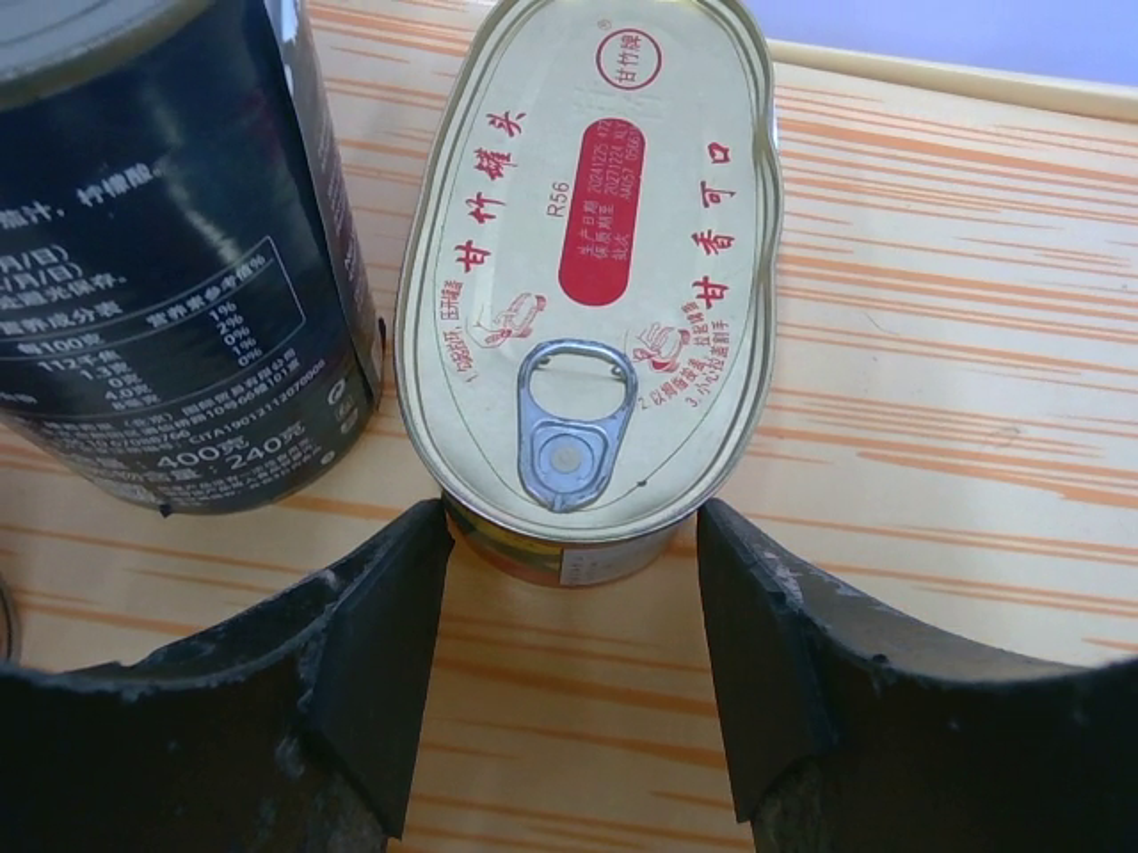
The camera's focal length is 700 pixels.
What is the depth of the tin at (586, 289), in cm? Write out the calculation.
Physical size: about 7.1 cm
Opposite edges: (403, 278), (773, 301)
Size in pixels = sqrt((773 - 403)^2 + (301 - 278)^2) = 371 px
Distance = focal length * physical size / size in pixels = 700 * 7.1 / 371 = 13.4 cm
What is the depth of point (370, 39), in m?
0.209
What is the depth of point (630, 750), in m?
0.131
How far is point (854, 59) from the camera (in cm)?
21.9
